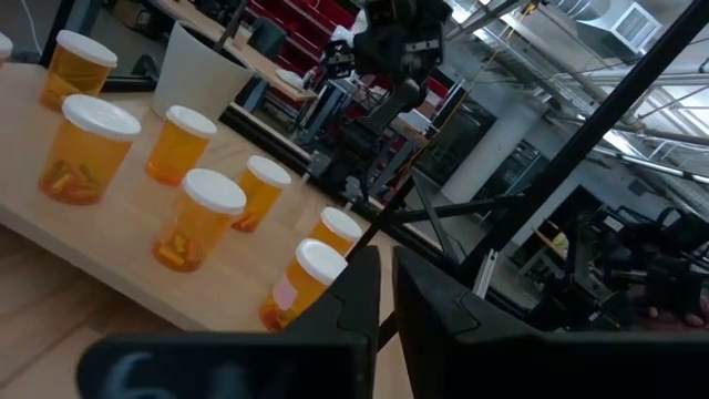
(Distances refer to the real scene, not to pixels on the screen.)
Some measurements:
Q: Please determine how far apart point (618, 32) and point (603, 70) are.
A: 3.2ft
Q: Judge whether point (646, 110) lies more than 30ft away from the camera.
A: no
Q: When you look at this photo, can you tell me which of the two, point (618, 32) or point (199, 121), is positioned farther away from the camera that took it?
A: point (618, 32)
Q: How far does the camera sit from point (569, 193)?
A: 14.8ft
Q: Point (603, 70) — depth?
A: 12.8ft
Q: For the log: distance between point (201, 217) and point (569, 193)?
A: 16.7ft
